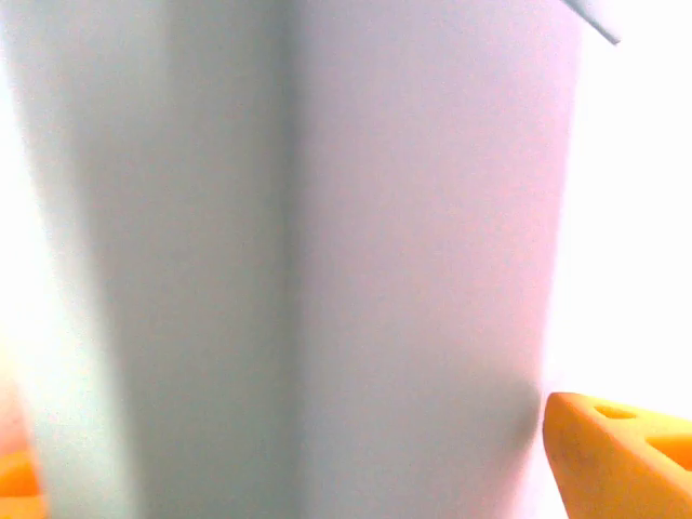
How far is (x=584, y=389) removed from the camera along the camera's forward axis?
22.2cm

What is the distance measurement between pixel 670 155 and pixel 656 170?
0.046 ft

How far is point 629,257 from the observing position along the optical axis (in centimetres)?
21.4

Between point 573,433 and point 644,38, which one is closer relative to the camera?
point 573,433

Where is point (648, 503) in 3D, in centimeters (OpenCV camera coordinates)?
(4.3, 3.5, 6.0)

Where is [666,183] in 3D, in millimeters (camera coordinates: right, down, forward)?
(165, -39, 216)

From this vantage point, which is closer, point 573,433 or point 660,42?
point 573,433

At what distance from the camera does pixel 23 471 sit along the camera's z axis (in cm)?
7.0

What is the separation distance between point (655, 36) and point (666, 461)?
0.184 metres

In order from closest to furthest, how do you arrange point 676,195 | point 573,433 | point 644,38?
point 573,433 < point 644,38 < point 676,195

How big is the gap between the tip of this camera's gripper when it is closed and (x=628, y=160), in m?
0.175

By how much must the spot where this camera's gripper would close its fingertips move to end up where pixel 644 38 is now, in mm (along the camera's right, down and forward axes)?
(119, -125, 76)

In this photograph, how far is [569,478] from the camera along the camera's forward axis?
8.2 cm

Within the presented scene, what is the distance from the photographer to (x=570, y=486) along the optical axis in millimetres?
82

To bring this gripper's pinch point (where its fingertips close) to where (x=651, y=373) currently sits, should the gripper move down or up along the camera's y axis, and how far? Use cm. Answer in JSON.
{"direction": "down", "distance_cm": 4.1}

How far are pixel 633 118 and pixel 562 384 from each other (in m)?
0.126

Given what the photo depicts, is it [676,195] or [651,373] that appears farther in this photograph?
[651,373]

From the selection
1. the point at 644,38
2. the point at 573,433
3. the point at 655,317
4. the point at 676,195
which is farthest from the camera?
the point at 655,317

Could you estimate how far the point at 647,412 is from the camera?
0.251 ft

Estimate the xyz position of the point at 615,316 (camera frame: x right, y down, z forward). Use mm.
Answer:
(142, 30, 223)

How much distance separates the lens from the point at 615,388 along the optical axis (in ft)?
0.819

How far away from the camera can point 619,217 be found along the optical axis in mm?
196

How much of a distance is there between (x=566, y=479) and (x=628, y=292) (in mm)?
179

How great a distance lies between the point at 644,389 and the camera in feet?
0.921

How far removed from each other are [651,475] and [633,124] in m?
0.171

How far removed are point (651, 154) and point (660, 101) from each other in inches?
0.93
